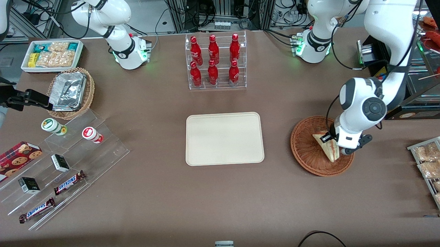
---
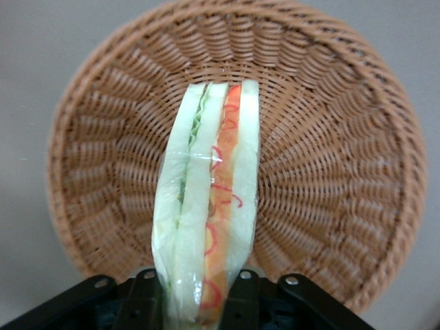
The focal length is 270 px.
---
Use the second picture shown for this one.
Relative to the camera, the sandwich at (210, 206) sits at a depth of 5.0 inches.
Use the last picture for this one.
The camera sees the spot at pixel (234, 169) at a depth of 5.3 inches.
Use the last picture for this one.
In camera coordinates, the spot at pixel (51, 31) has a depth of 9.5 inches.
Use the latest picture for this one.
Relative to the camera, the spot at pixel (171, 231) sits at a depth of 4.8 inches.
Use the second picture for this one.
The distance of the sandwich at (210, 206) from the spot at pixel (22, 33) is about 10.0 inches.
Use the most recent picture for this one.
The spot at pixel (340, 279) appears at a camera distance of 9.1 inches.
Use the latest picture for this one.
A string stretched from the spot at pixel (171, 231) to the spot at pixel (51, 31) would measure 9.3 inches.
